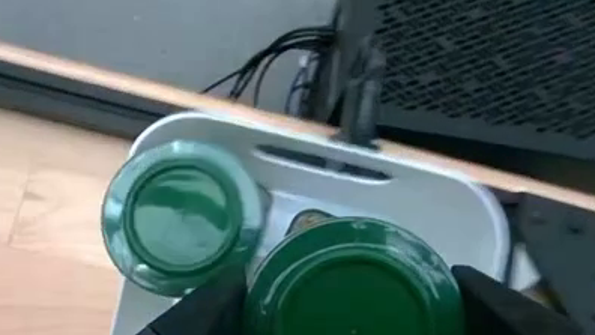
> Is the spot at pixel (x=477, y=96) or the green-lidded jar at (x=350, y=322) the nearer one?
green-lidded jar at (x=350, y=322)
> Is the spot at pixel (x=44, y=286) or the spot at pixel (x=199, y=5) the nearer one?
spot at pixel (x=44, y=286)
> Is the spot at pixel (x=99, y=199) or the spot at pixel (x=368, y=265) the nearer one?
spot at pixel (x=368, y=265)
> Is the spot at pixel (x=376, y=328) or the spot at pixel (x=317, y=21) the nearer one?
spot at pixel (x=376, y=328)
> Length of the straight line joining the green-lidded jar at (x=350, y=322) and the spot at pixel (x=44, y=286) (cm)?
19.7
